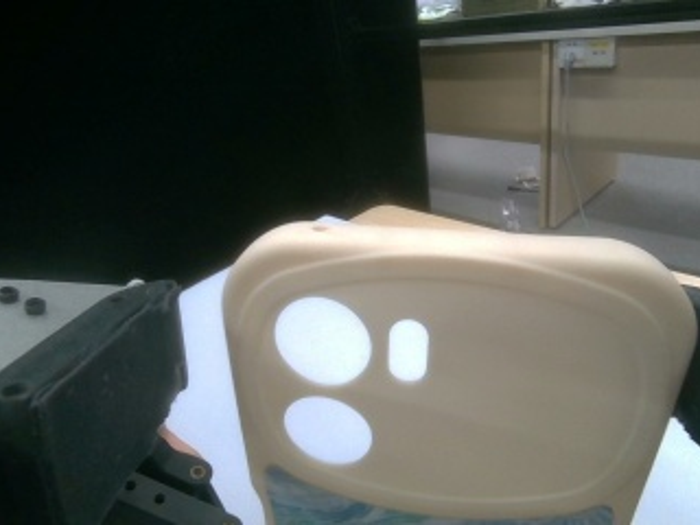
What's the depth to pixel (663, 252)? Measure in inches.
It's about 60.2 inches away.
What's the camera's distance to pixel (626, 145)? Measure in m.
About 1.477 metres.
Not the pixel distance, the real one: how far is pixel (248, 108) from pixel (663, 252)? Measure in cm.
Looks like 138.8 centimetres.
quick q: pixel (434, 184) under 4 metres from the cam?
yep
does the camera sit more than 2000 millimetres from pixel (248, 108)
nope
